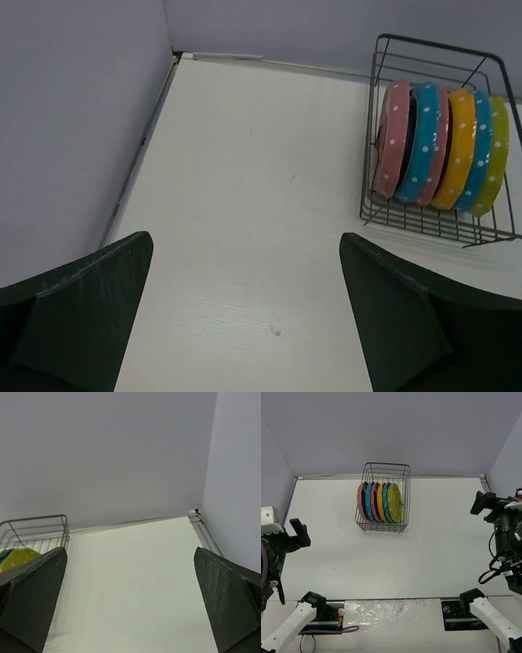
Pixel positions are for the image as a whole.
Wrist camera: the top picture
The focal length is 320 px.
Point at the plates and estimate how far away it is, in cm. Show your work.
Location: (441, 143)
Opposite edges: (425, 205), (447, 93)
Size in the image = sqrt((447 - 425)^2 + (205 - 93)^2) = 114 px
Actual size: about 16.7 cm
Depth = focal length * actual size / size in the image = 320 * 16.7 / 114 = 46.9 cm
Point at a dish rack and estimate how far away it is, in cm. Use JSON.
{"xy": [432, 46], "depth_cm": 65.3}
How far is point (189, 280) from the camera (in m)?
0.506
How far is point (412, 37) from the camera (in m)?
0.659
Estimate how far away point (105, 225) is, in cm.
56.0
